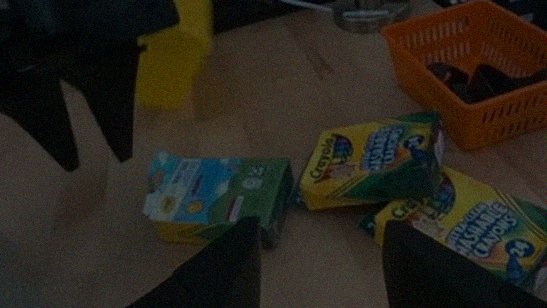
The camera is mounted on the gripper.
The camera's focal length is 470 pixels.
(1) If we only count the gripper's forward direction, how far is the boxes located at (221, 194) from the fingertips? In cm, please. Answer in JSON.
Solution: {"value_cm": 23.0}
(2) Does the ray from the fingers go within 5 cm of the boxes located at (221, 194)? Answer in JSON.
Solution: {"value": false}
